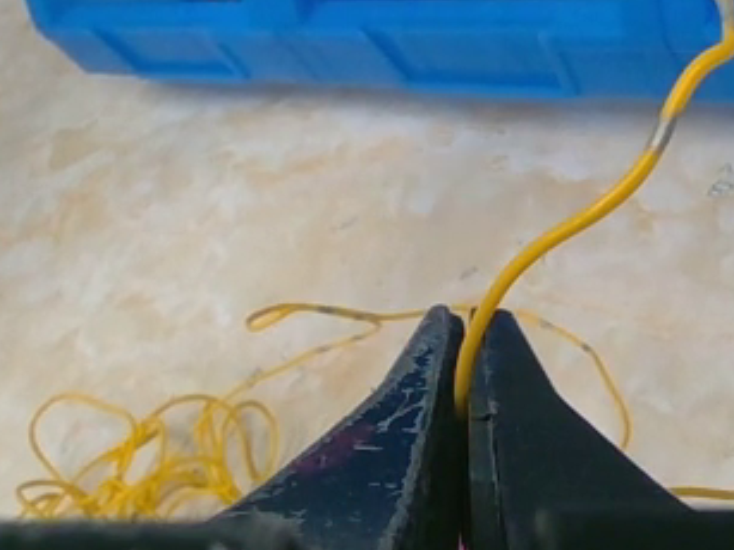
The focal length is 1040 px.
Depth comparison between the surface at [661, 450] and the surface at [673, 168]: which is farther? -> The surface at [673, 168]
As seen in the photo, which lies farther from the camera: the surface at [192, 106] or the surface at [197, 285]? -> The surface at [192, 106]
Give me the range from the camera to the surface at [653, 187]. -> Approximately 32 cm
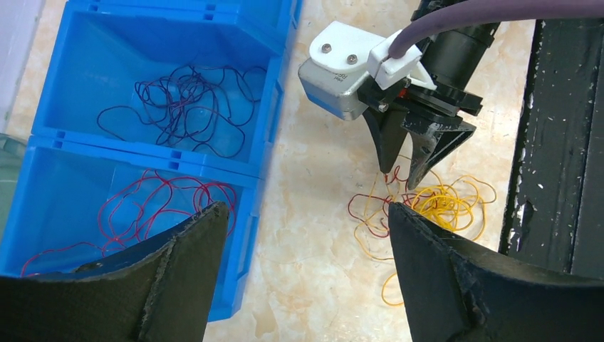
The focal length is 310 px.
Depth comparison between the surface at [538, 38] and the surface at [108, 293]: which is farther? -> The surface at [538, 38]
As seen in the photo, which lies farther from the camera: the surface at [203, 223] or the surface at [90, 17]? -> The surface at [90, 17]
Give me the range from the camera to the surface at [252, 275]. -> Approximately 38 cm
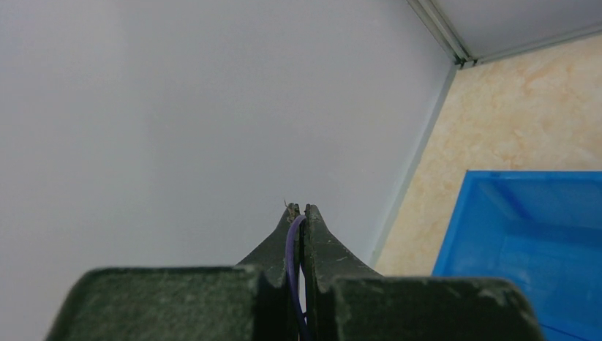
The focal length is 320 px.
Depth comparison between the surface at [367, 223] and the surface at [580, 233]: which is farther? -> The surface at [367, 223]
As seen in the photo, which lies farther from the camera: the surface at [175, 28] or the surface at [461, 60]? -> The surface at [461, 60]
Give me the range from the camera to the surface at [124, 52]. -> Approximately 39 cm
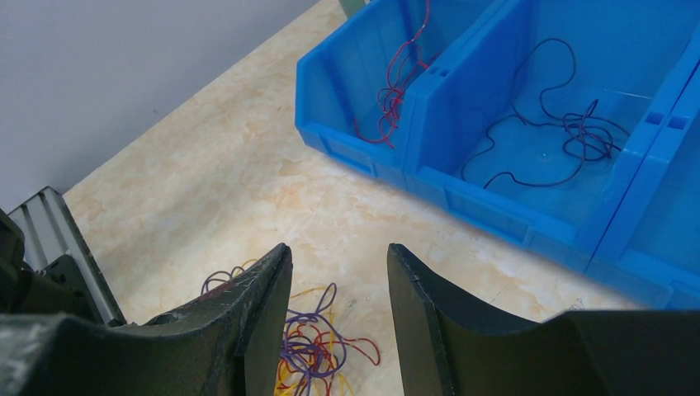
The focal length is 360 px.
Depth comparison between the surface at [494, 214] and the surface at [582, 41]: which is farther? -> The surface at [582, 41]
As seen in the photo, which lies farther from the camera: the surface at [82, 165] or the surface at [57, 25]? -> The surface at [82, 165]
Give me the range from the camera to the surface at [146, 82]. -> Approximately 63 cm
